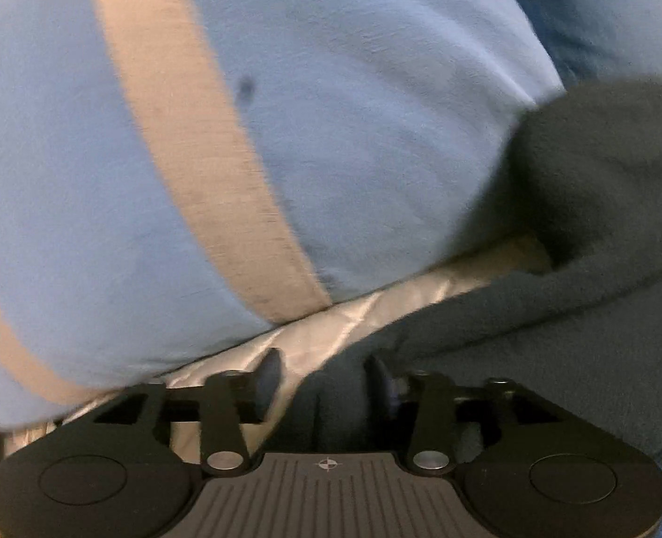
For pixel <146, 128> versus pixel <416, 444>, the deeper object is pixel <146, 128>.
Measured in 3D, the distance from pixel <294, 65> to pixel <192, 288> is 116 millimetres.
From the viewpoint of this photo, pixel <96, 434> is 58 millimetres away.
